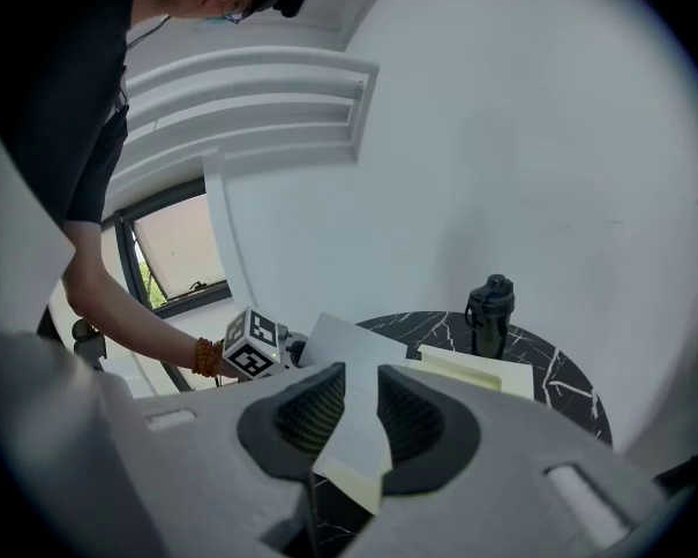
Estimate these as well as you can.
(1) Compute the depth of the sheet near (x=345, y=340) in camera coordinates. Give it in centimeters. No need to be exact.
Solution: The camera is 36 cm from the sheet near (x=345, y=340).
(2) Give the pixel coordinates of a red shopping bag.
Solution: I don't see any red shopping bag in this image.
